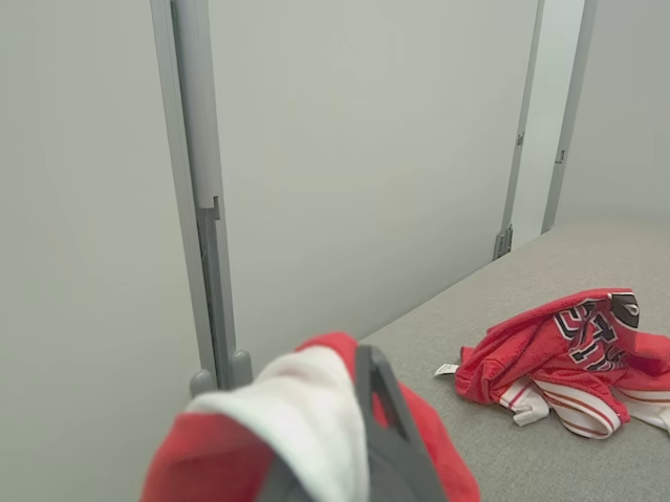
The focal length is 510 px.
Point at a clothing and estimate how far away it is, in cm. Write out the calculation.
Pixel: (565, 362)
Opposite edges: (576, 433), (581, 292)
Size in the image = √((581 − 576)² + (433 − 292)²) = 141 px
Actual size ≈ 13.2 cm
Depth = focal length × actual size ÷ size in the image = 510 × 13.2 ÷ 141 = 47.7 cm
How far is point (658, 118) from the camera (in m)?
1.26
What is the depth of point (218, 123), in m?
0.68
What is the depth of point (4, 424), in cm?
57.4
